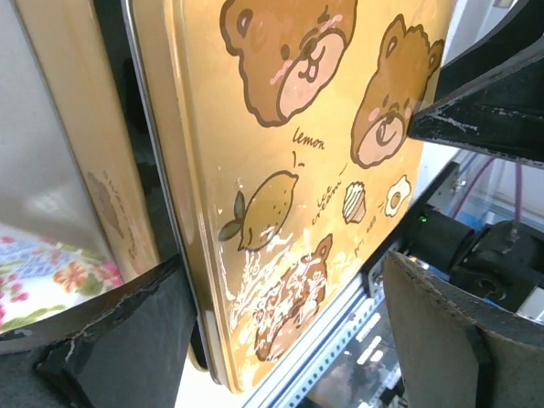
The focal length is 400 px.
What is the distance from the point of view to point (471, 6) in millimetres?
300

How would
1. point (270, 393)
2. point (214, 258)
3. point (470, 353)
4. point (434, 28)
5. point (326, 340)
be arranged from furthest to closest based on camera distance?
point (326, 340) > point (270, 393) > point (434, 28) > point (214, 258) > point (470, 353)

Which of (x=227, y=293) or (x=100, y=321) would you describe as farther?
(x=227, y=293)

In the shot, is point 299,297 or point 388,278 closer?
point 388,278

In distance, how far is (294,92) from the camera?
0.426ft

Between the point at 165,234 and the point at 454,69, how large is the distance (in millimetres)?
197

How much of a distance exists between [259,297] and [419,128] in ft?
0.42

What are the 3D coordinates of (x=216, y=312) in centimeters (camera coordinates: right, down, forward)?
(-2.0, 3.8, 14.4)

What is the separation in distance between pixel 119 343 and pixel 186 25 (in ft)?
0.24

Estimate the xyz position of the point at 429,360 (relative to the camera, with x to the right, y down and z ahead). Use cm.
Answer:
(4.0, 3.9, 9.8)

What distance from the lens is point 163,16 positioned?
3.56 inches

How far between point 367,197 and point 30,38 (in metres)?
0.16

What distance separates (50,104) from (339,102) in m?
0.10

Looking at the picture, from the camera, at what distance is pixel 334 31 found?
5.17 inches

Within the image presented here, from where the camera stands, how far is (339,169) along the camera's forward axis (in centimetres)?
17.4

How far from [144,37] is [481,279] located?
1.320ft

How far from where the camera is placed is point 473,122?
203 mm

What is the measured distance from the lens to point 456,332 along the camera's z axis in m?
0.08

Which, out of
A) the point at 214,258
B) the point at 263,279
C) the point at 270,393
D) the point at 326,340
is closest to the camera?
the point at 214,258

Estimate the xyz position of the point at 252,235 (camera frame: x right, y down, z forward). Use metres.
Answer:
(-0.007, 0.010, 0.141)

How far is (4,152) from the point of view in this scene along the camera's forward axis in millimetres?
140

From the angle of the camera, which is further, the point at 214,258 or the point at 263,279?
the point at 263,279

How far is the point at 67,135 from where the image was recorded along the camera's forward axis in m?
0.15
